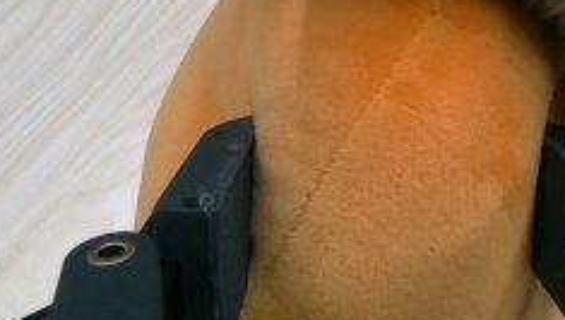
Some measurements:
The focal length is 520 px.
depth reading for the surface at [27, 44]:
0.290 m
the surface at [155, 49] vs the surface at [352, 145] closest:
the surface at [352, 145]
depth at the surface at [369, 3]:
0.081 m
the surface at [155, 49] / the surface at [27, 44] distance:
0.070 m
range to the surface at [551, 70]:
0.080 m
the surface at [460, 261] camera distance:
0.076 m
the surface at [200, 229] depth (from camera):
0.068 m
